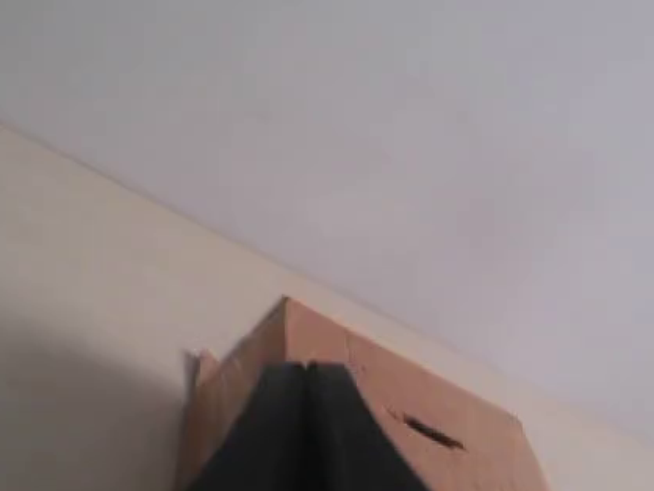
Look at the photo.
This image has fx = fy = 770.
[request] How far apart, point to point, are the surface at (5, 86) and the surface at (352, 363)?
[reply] Measured in 3D, the distance from the surface at (5, 86) to the surface at (352, 363) is 391 mm.
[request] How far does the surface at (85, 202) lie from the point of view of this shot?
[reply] Measured from the camera, the surface at (85, 202) is 622 mm away.
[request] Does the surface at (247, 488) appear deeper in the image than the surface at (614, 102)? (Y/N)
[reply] N
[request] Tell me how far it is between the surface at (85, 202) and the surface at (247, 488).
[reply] The distance of the surface at (85, 202) from the surface at (247, 488) is about 577 mm.
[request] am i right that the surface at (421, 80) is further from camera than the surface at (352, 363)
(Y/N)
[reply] Y
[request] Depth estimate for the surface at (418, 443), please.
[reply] Along the camera's viewing axis, the surface at (418, 443) is 425 mm out.
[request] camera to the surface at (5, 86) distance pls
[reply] Relative to the camera, the surface at (5, 86) sits at a depth of 631 mm.
